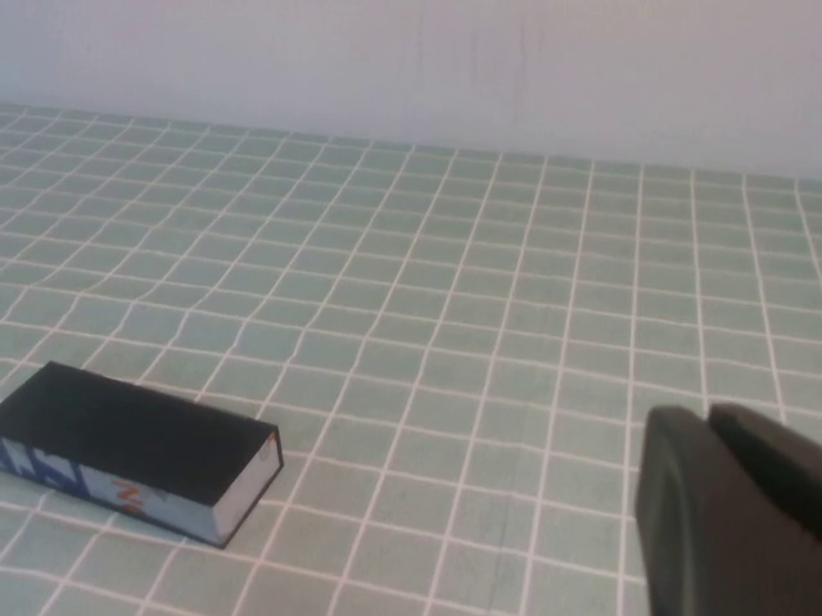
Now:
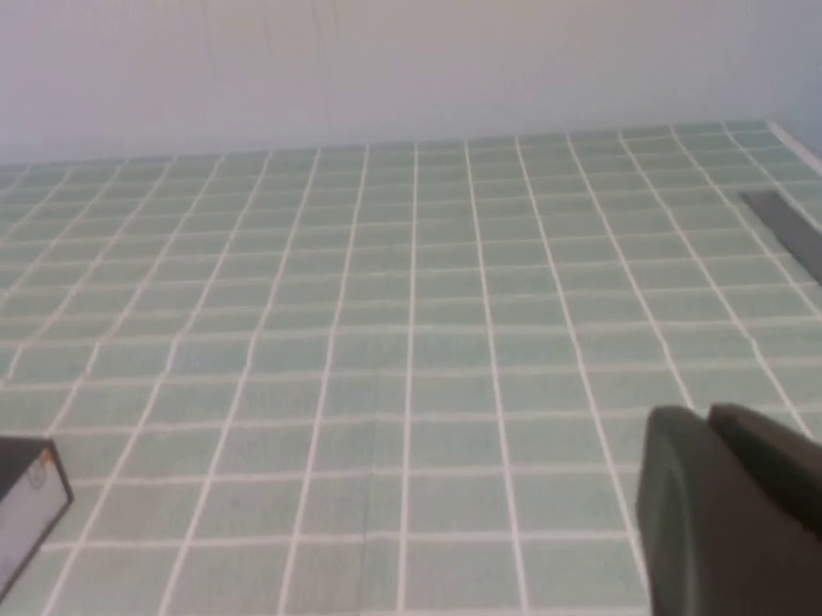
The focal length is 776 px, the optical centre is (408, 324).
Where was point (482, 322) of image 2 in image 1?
[625, 374]
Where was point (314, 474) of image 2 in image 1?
[465, 486]
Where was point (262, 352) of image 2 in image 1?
[433, 363]
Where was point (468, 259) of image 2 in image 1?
[622, 305]
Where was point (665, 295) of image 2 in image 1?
[799, 378]
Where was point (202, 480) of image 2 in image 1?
[379, 471]
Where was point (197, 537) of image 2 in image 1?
[373, 518]
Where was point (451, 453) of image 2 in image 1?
[579, 493]
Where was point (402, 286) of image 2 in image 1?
[558, 321]
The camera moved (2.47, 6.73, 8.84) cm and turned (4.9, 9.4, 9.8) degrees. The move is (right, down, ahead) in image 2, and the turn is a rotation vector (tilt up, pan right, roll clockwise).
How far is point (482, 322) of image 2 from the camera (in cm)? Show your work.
Match in image 1: (625, 374)
Lens distortion: small
With the camera's turn undone = (625, 374) rotated by (-4.9, -9.4, -9.8) degrees = (505, 412)
Parallax in y = 412 - 322 = 90 px
Pixels from centre = 412 - 324 = 88 px
Depth = (focal length × move down - pixels from centre × move ahead) / parallax = (776 × 6.73 - 88 × 8.84) / 90 = (5222.48 - 777.92) / 90 = 4444.56 / 90 = 49.4 cm
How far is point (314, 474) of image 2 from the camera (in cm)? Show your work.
Match in image 1: (465, 486)
Lens distortion: small
With the camera's turn undone = (465, 486) rotated by (-4.9, -9.4, -9.8) degrees = (371, 555)
Parallax in y = 555 - 474 = 81 px
Pixels from centre = 555 - 324 = 231 px
Depth = (focal length × move down - pixels from centre × move ahead) / parallax = (776 × 6.73 - 231 × 8.84) / 81 = (5222.48 - 2042.04) / 81 = 3180.44 / 81 = 39.3 cm
